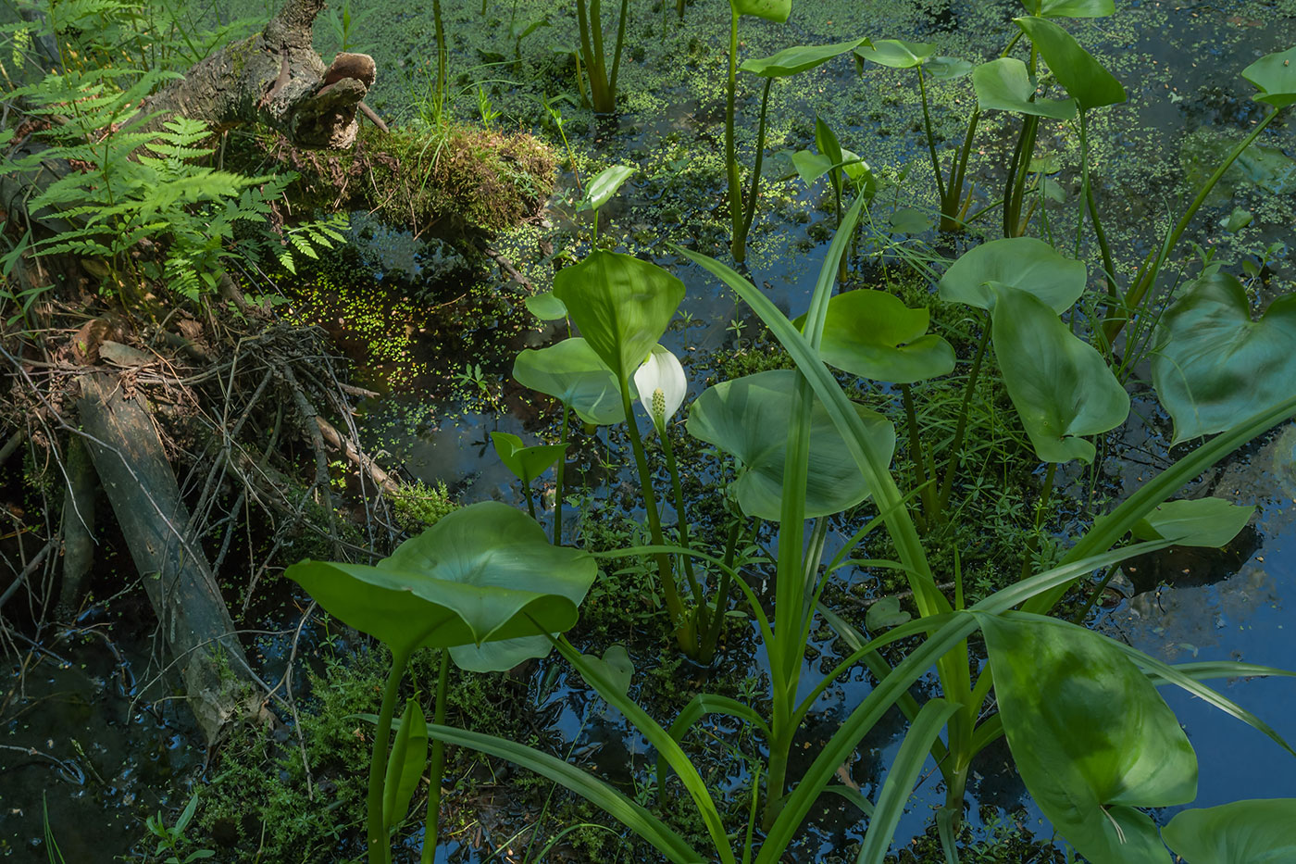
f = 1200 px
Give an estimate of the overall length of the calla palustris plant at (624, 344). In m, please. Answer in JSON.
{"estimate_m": 0.242}

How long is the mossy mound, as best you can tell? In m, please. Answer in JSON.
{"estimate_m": 0.293}

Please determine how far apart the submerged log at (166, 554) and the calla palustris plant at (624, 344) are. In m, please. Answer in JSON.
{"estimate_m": 0.418}

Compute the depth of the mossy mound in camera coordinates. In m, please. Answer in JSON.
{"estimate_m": 1.190}

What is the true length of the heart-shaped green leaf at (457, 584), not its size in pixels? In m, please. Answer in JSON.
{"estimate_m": 0.145}

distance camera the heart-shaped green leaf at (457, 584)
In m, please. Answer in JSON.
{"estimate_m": 0.549}

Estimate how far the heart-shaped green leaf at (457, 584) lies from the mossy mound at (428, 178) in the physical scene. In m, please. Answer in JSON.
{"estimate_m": 0.729}

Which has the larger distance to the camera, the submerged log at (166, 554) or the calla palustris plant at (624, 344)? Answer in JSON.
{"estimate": "submerged log"}

